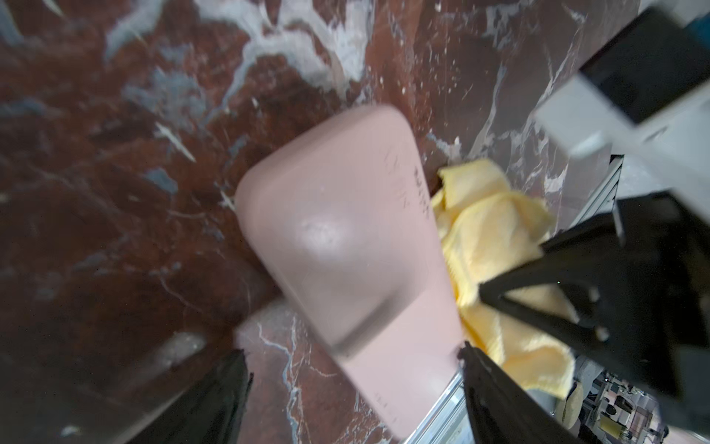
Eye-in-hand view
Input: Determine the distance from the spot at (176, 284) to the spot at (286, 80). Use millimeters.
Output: Roughly 77 millimeters
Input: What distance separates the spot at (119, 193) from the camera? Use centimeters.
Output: Roughly 7.1 centimeters
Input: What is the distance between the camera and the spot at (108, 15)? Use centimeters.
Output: Roughly 6.3 centimeters
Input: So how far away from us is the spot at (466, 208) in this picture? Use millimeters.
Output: Roughly 153 millimeters
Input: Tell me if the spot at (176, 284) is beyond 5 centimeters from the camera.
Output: Yep
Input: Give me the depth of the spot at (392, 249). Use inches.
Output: Roughly 3.7 inches
